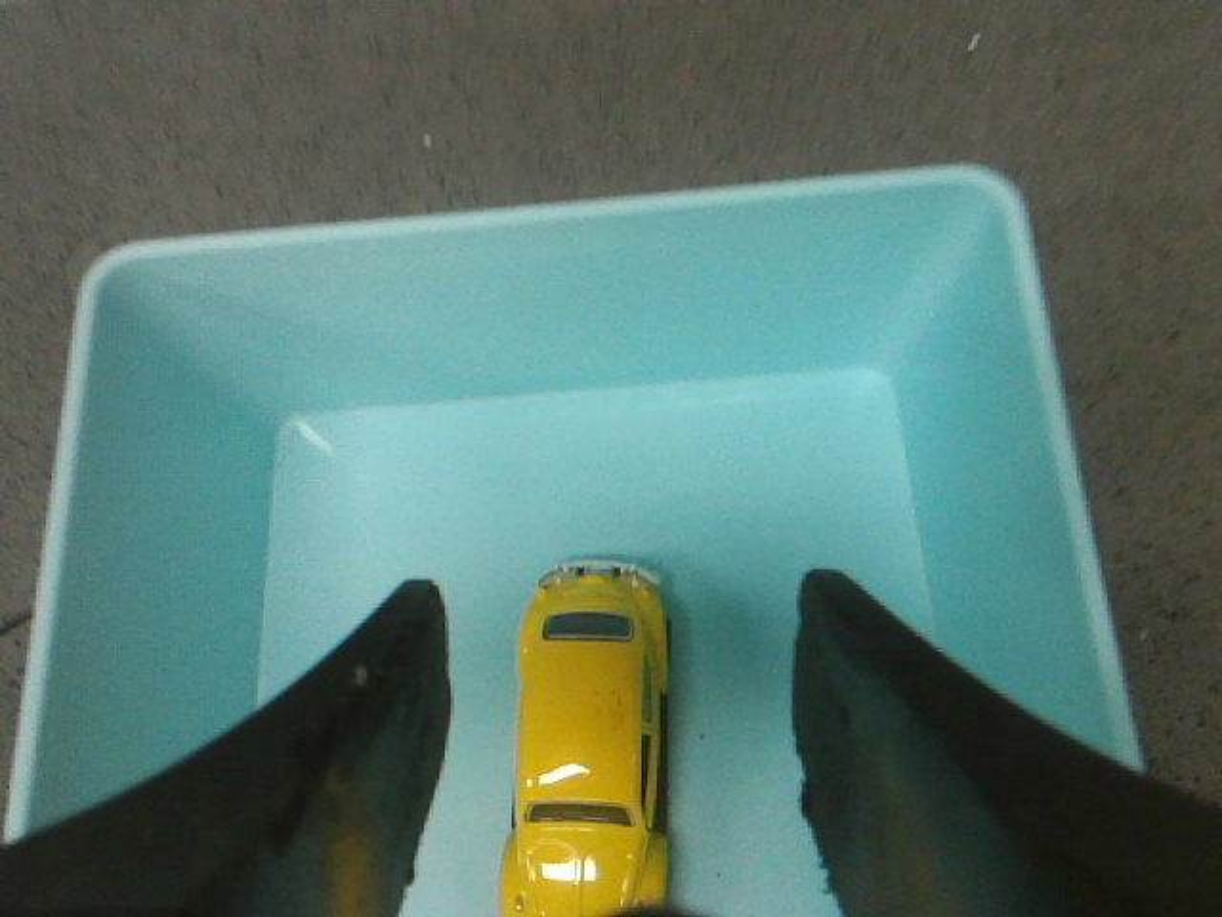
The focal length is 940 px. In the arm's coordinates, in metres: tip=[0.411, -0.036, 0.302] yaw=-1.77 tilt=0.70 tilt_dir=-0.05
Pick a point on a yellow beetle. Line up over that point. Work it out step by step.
Yellow beetle: at (587, 755)
Where the gripper would land: (659, 719)
Error right in the picture ≈ -0.018 m
Error up in the picture ≈ -0.010 m
Picture right, in the arm's axes = (cos(yaw), sin(yaw)) = (cos(-1.77), sin(-1.77)) = (-0.198, -0.980)
Picture up, in the arm's axes = (-sin(yaw), cos(yaw)) = (0.980, -0.198)
Move = error right × picture right + error up × picture up = -0.018 × (-0.198, -0.980) + (-0.010) × (0.980, -0.198) = (-0.006, 0.020) m
Target = tip + move = (0.411, -0.036) + (-0.006, 0.020) = (0.405, -0.016) m
Distance to move = √((-0.006)² + 0.020²) = 0.021 m
Lined up before the move (within 0.02 m)? 0.021 ≥ 0.02, so no
